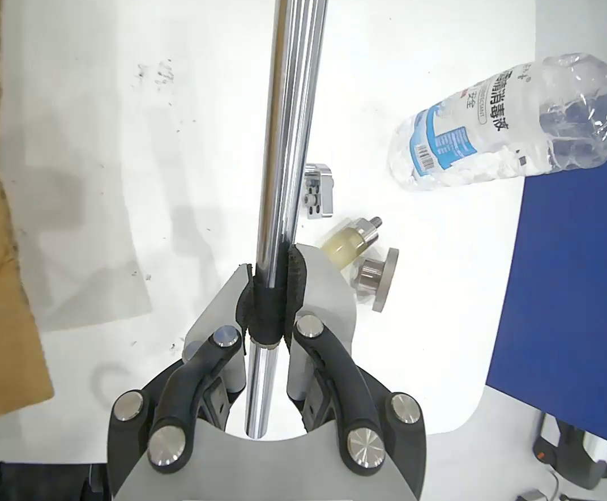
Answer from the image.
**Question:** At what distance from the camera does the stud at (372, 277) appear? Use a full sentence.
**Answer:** The stud at (372, 277) is at a depth of 23.7 cm.

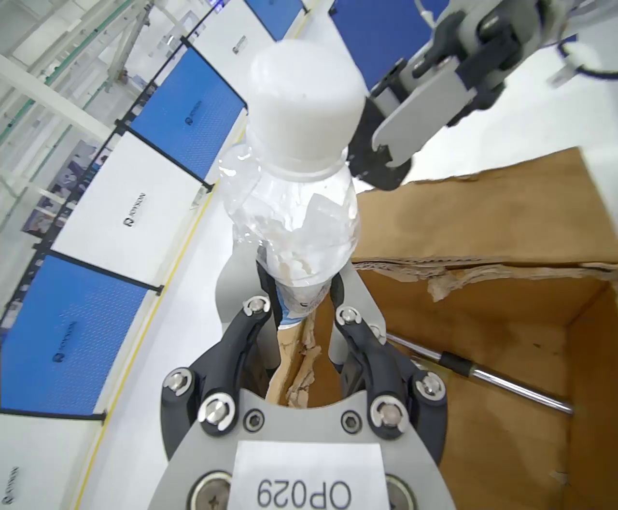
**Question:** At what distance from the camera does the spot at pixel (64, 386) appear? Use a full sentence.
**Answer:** The spot at pixel (64, 386) is at a depth of 193.4 cm.

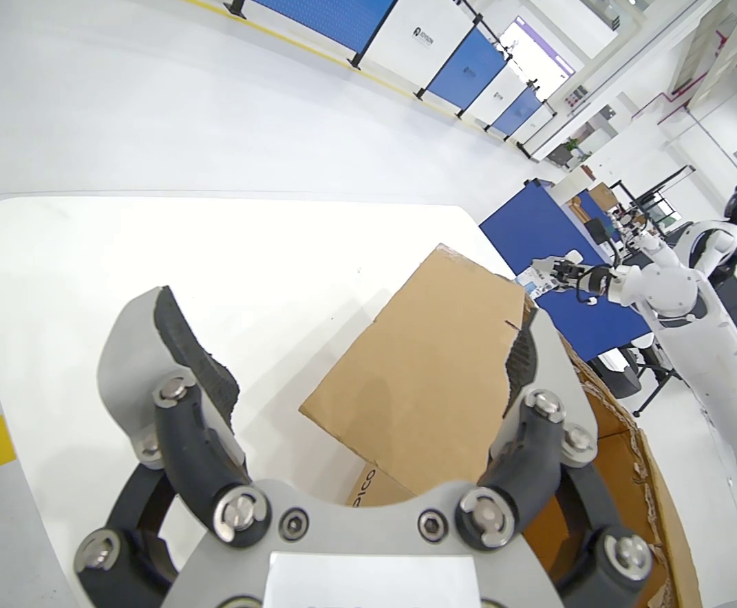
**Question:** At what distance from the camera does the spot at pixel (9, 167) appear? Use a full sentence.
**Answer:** The spot at pixel (9, 167) is at a depth of 83.4 cm.

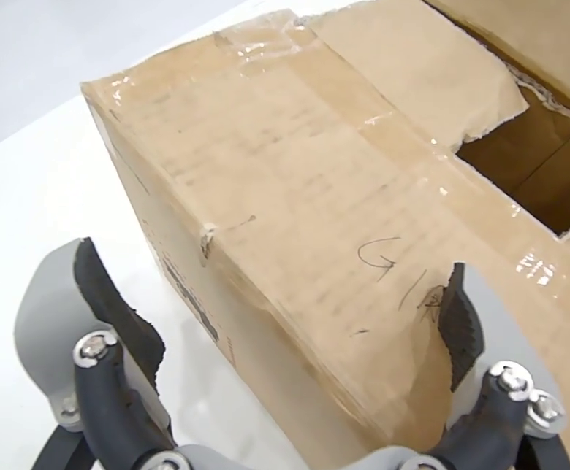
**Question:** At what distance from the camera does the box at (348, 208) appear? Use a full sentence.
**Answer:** The box at (348, 208) is at a depth of 13.2 cm.

